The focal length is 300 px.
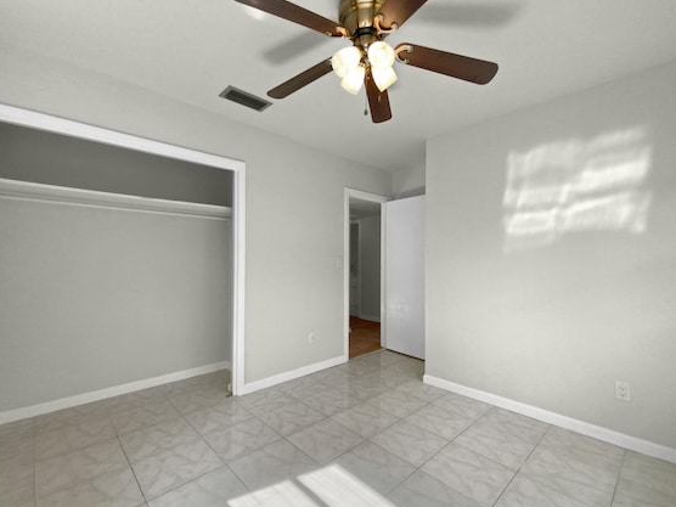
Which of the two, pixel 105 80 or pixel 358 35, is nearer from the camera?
pixel 358 35

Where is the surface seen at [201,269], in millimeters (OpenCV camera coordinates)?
(-1551, 186, 3440)

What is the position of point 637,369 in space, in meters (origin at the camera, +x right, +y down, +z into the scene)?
(2.06, 0.80, 2.03)

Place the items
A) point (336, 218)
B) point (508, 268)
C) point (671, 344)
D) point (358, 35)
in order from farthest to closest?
point (336, 218) > point (508, 268) > point (671, 344) > point (358, 35)

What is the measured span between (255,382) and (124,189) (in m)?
2.32

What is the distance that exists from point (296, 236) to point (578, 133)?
2.62m

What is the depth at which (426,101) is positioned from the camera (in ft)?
8.18

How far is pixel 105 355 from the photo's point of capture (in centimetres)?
281

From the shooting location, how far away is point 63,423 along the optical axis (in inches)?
93.4

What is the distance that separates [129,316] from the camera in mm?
2964

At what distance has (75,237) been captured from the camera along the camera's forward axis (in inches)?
106

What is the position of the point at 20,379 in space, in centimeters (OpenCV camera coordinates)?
(-255, 102, 243)

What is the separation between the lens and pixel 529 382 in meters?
2.50

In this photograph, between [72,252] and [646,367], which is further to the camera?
[72,252]

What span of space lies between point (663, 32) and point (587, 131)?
2.09ft

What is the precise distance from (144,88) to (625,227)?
3694mm

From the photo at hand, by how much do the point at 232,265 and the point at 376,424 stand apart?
1.91 m

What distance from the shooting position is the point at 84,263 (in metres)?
2.74

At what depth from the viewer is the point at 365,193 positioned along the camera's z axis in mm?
4083

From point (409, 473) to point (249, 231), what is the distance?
233 cm

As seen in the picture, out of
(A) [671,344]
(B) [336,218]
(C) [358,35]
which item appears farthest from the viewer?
(B) [336,218]

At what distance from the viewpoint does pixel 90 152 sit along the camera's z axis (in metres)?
2.87

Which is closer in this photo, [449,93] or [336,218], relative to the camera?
[449,93]
